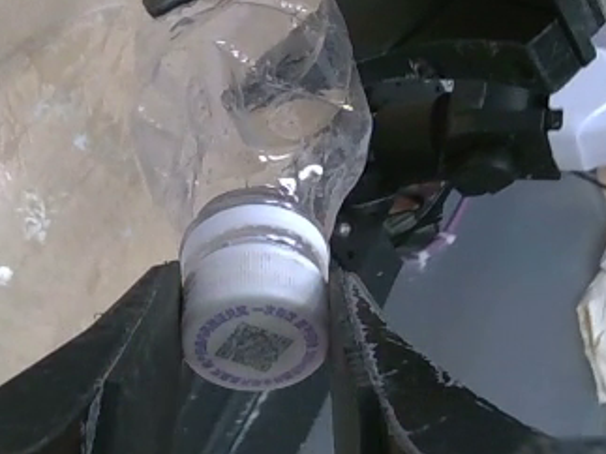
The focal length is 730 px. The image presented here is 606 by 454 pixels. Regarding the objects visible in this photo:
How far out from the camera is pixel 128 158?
39.2cm

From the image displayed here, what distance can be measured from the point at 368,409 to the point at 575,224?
0.788m

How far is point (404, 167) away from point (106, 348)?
0.419 metres

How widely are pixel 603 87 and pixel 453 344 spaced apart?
0.898 ft

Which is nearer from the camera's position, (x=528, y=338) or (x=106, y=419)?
(x=106, y=419)

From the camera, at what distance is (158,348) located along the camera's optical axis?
101mm

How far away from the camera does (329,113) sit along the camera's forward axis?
18.7 centimetres

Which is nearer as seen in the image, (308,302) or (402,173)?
(308,302)

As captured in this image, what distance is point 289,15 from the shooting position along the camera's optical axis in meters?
0.202

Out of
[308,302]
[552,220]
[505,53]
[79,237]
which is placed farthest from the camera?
[552,220]

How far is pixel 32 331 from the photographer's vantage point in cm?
35.0

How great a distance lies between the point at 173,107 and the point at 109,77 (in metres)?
0.205

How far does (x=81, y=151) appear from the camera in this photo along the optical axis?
37.1cm

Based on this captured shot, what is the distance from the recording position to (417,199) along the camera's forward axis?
55.6cm

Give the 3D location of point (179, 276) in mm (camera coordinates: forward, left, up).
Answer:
(136, 23, -9)

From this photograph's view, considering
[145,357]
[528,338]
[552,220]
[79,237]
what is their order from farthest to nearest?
[552,220] > [528,338] > [79,237] > [145,357]

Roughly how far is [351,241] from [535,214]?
0.993 ft

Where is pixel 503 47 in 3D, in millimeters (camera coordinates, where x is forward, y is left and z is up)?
(205, -57, 51)

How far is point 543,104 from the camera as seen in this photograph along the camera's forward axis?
0.424 meters

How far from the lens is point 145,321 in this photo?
4.33 inches

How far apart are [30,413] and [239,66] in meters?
0.131

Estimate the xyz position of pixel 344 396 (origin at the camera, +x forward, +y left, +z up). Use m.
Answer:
(0.084, -0.005, -0.019)

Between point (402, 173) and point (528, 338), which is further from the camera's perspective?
point (528, 338)
